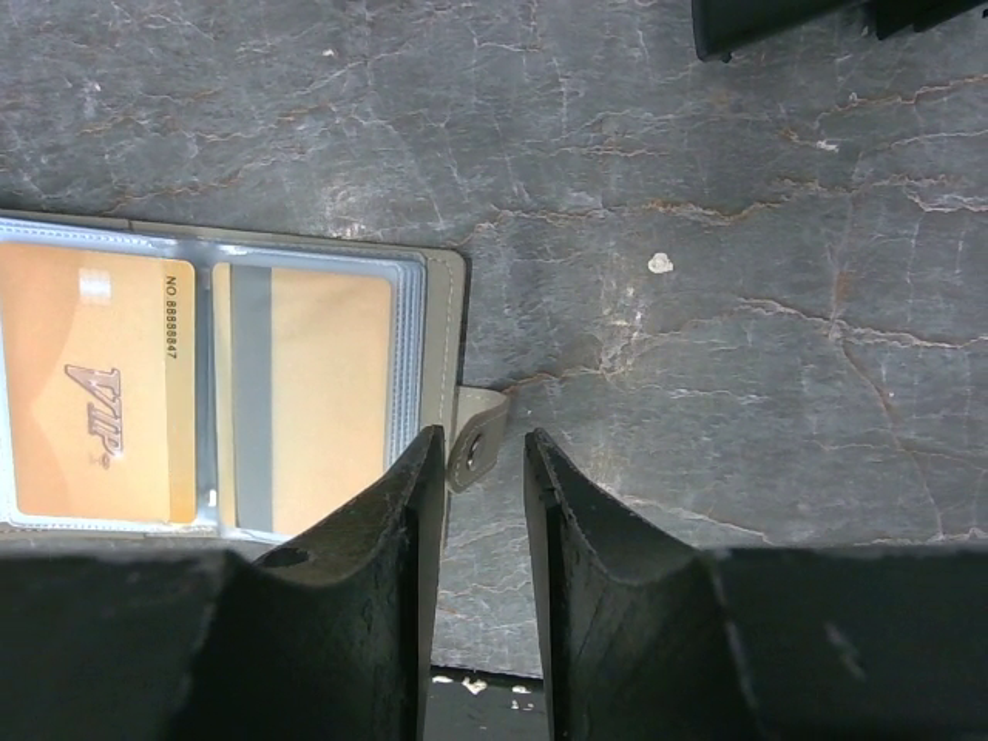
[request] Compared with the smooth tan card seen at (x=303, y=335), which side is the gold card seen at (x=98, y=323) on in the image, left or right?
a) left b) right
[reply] a)
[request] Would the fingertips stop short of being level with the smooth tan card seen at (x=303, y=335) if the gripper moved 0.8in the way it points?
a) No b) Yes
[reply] b)
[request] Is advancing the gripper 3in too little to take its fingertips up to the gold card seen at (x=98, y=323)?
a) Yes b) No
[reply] b)
